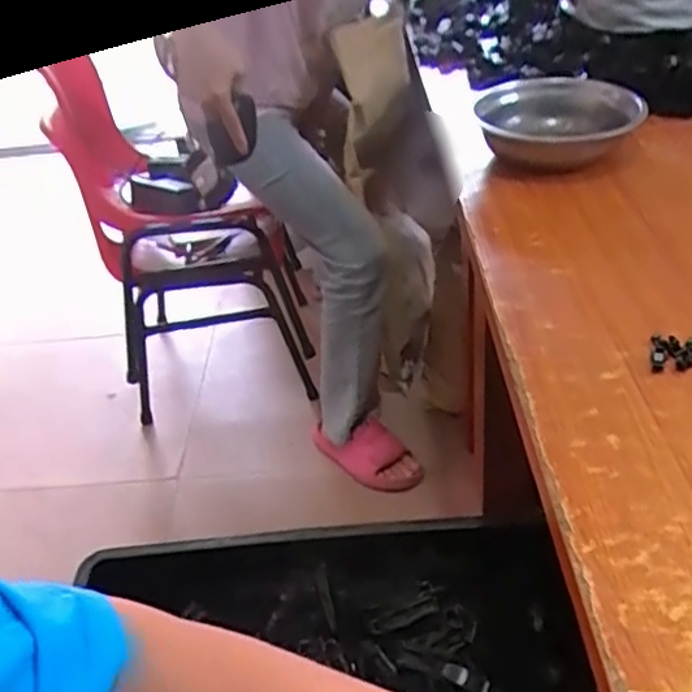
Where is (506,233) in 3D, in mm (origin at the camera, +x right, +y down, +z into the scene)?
(172, -121, 794)

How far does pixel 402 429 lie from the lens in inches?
57.41

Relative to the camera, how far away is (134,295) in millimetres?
1358

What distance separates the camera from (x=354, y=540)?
846 mm

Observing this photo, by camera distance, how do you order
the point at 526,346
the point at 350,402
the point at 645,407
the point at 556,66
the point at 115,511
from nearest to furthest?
the point at 645,407 < the point at 526,346 < the point at 556,66 < the point at 350,402 < the point at 115,511

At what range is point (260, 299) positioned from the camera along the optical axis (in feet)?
4.57

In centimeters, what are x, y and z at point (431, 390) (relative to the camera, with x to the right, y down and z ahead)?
(17.7, 9.3, 153.7)

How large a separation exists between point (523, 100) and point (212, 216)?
0.59 m

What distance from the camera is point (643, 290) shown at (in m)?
0.66

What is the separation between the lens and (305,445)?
1.40 meters

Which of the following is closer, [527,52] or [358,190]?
[527,52]

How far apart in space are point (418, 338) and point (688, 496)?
3.653 ft

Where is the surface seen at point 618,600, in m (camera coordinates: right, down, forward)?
(0.155, 0.144, 0.419)

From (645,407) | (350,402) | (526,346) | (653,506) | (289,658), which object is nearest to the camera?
(289,658)

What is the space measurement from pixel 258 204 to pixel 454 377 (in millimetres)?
519

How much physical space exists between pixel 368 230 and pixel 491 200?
0.903ft

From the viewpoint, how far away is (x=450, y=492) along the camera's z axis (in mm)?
1287

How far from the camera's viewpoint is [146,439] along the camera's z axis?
1.47 meters

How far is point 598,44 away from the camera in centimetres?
111.7

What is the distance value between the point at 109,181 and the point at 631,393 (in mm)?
1104

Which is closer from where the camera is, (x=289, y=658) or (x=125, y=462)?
(x=289, y=658)

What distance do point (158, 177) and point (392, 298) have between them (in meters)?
0.52

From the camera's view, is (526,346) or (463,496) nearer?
(526,346)
